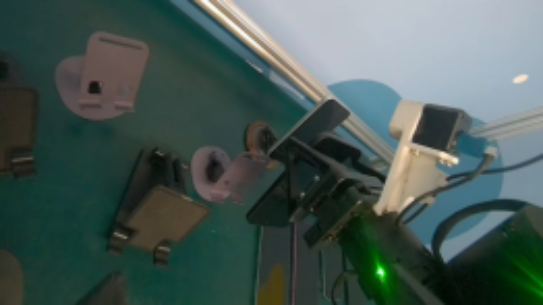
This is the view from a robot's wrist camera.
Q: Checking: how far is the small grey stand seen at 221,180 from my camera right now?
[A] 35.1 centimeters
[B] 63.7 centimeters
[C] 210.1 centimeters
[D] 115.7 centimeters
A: [A]
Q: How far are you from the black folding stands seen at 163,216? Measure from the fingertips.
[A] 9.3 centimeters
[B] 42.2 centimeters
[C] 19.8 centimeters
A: [C]
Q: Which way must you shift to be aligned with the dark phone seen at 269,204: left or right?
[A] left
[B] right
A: [B]
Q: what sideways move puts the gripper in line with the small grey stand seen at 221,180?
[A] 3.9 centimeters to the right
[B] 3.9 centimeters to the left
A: [B]
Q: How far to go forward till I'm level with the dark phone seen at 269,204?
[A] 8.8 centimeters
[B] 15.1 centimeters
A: [B]
